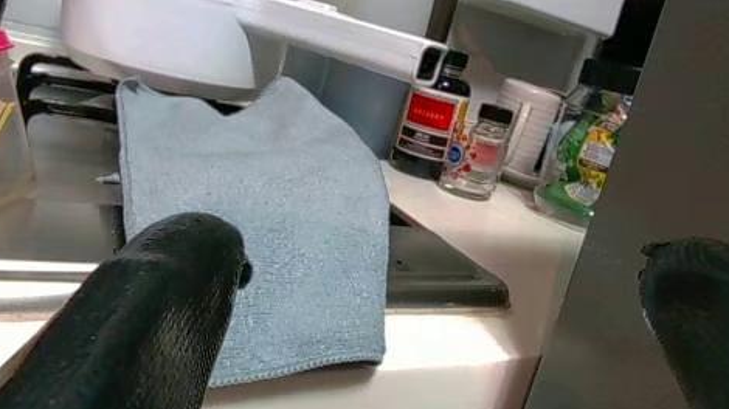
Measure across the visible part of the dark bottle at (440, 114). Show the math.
True size: about 6.3 cm
Edge pixels: (406, 103), (464, 122)
Size in pixels = sqrt((464 - 406)^2 + (122 - 103)^2) = 61 px
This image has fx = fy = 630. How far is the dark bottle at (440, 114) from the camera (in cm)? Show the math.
Distance = focal length * true size / size in pixels = 630 * 6.3 / 61 = 65.1 cm
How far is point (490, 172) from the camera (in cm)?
62.6
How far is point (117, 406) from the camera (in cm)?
6.1
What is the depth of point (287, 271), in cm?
26.4
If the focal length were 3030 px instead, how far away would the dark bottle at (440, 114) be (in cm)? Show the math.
Distance = focal length * true size / size in pixels = 3030 * 6.3 / 61 = 312.9 cm
